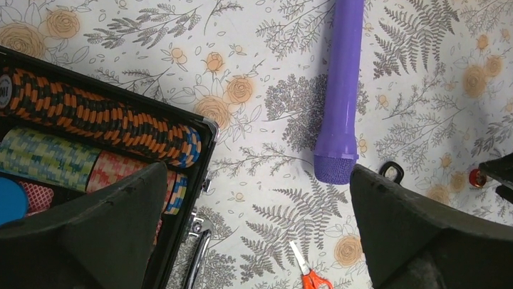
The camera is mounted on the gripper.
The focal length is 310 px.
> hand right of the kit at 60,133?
Yes.
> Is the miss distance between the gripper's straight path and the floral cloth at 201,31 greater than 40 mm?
Yes.
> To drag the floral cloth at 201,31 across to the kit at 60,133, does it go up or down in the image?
Down.
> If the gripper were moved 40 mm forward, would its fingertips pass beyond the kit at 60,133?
No.
